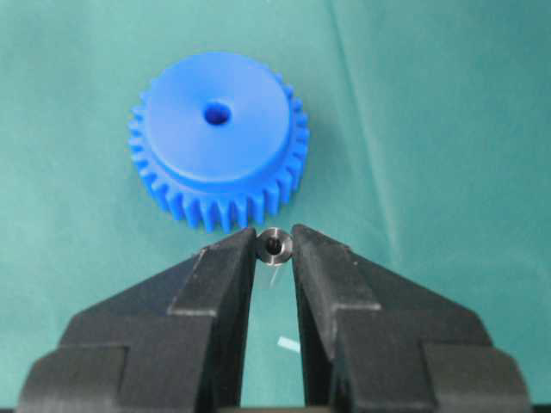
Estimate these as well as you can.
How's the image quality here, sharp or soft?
It's a bit soft and low-res, but the main shapes are still clear.
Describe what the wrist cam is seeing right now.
A blue plastic gear with a center hole sits on a green surface. Two dark gripper fingers reach in from the bottom edge, with a small round metallic-looking end between their tips. There are a few pale marks on the surface near the fingers.
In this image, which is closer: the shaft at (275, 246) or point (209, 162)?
shaft at (275, 246)
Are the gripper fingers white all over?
No, they're dark, nearly black.
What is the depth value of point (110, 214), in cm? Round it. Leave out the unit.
29
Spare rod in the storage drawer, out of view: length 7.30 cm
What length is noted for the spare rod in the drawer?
The spare rod is noted as 7.30 cm long.
